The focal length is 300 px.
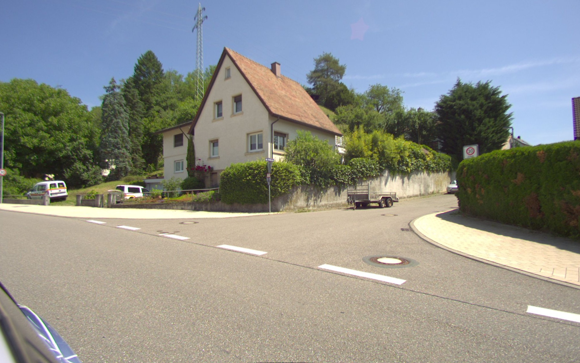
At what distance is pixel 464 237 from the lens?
7.97m

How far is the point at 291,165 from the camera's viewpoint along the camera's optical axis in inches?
686

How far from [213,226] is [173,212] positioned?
6521 mm

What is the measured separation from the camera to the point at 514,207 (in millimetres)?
9113

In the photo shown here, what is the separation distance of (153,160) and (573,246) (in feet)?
150

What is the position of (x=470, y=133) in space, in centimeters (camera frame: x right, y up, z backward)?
(1933, 478, -3153)

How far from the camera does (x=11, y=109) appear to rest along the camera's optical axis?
1304 inches

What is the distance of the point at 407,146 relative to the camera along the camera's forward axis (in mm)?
25023

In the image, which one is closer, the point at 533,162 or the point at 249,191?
the point at 533,162

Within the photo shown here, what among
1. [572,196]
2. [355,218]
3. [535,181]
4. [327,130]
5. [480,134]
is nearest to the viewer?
[572,196]

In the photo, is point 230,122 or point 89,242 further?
point 230,122

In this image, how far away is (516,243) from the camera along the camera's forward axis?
688 centimetres

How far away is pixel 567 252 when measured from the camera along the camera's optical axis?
606cm

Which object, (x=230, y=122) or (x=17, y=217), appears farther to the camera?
(x=230, y=122)

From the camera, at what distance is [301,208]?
17.7 metres

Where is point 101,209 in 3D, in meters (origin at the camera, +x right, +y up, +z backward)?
(-12.16, -1.85, -19.93)

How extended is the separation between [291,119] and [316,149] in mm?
2997

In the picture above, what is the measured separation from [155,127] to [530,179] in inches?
1687

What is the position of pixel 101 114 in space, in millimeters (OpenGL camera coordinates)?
(-22702, 7944, -37219)

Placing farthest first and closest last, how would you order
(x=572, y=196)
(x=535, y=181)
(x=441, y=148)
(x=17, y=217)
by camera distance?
(x=441, y=148) → (x=17, y=217) → (x=535, y=181) → (x=572, y=196)

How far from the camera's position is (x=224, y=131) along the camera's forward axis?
71.5ft

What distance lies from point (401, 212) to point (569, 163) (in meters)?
8.66

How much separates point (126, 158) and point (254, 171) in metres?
30.7
